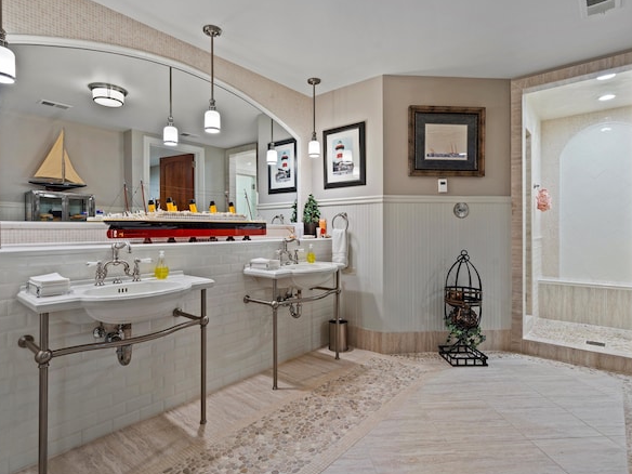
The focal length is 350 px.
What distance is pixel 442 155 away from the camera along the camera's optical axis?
322 cm

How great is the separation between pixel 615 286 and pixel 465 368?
223cm

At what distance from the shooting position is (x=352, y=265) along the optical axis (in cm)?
340

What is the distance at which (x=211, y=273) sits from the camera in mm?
2417

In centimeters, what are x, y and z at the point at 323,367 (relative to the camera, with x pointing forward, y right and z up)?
(290, 6, -106)

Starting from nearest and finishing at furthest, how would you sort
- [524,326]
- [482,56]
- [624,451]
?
1. [624,451]
2. [482,56]
3. [524,326]

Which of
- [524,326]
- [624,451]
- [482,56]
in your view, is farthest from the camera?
[524,326]

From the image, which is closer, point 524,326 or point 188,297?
point 188,297

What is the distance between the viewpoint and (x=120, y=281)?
1925mm

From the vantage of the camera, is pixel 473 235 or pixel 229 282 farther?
pixel 473 235

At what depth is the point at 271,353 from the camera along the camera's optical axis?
288 centimetres

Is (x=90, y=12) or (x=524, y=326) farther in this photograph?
(x=524, y=326)

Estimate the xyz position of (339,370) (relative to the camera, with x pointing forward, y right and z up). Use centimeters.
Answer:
(284, 18, -107)

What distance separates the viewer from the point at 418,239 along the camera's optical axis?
323 cm

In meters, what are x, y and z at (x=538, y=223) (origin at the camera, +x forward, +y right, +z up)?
(4.19, 2.63, 0.16)

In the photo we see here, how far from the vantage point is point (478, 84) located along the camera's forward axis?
3207 millimetres

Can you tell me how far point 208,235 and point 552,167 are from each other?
3966mm

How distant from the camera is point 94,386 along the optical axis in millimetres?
1875

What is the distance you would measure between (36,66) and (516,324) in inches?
159

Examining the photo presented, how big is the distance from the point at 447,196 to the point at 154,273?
252 cm

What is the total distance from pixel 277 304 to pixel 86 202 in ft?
4.44

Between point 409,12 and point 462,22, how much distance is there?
1.30ft

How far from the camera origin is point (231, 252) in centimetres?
255
